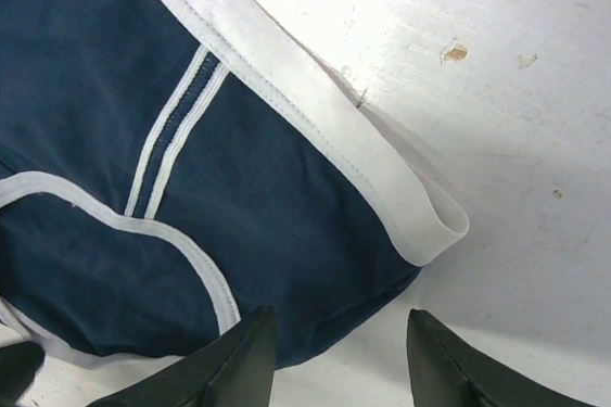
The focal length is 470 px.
Q: To get my fingers lined up with the navy fabric near 35,80, which way and how far do I move sideways?
A: 91 mm left
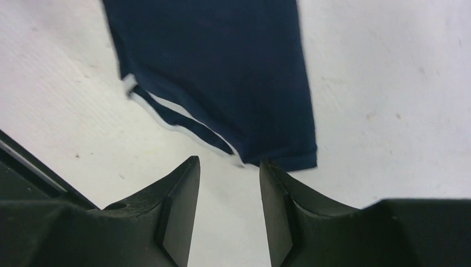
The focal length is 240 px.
Q: To get my fingers lined up with the navy fabric near 210,52, which way and how far do I move sideways?
A: 16 mm left
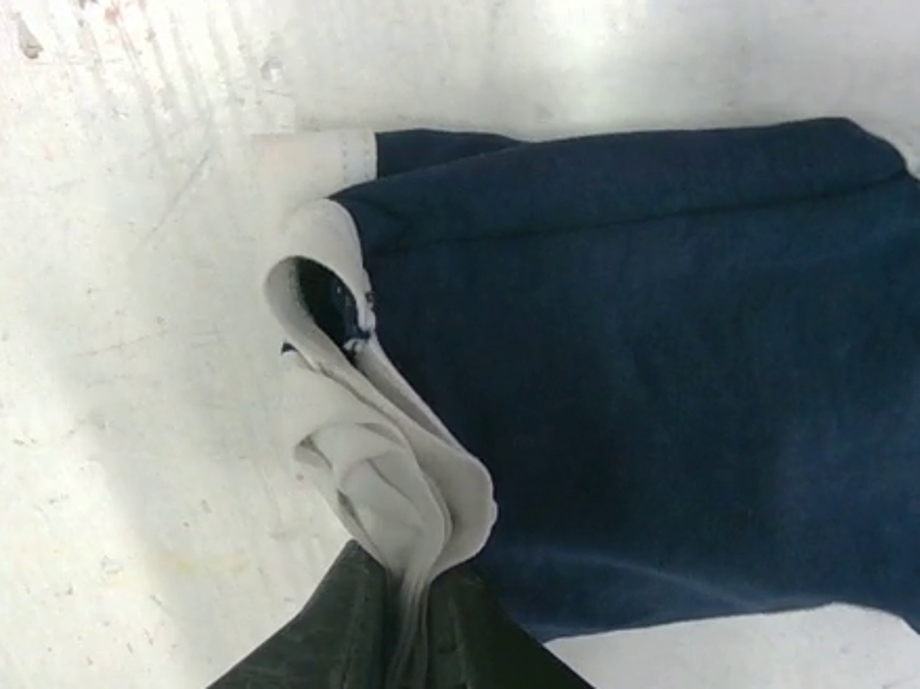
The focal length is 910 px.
Q: To get my fingers lined up with the navy fabric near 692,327, which way and how far do I move sideways?
A: 44 mm right
